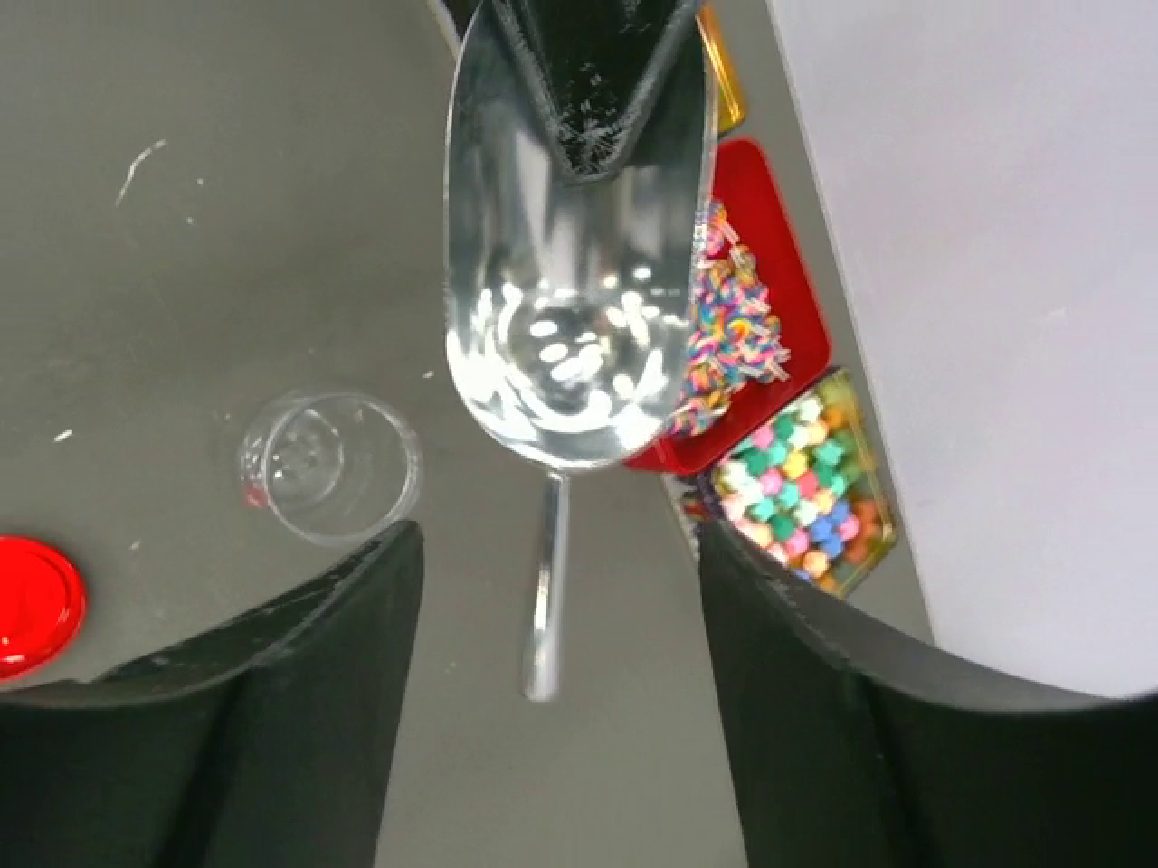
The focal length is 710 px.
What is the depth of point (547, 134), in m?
0.163
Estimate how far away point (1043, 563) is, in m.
0.607
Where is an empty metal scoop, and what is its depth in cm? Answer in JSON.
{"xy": [570, 326], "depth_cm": 16.0}
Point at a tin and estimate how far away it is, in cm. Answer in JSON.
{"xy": [806, 478], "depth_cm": 59.3}
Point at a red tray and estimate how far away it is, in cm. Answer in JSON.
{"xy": [733, 333], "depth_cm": 52.5}
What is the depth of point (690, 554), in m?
0.550
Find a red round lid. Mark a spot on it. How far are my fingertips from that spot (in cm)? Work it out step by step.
Where the fingertips would meet: pixel (561, 536), depth ≈ 14.9 cm
Red round lid: pixel (28, 606), depth ≈ 32.4 cm
Ahead = object depth - fingertip depth = 32.4 - 14.9 = 17.5 cm
Right of the fingertips ≈ -25.1 cm
Down from the fingertips ≈ 5.7 cm
Distance = √(ahead² + right² + down²) = √(17.5² + (-25.1)² + 5.7²) = 31.1 cm
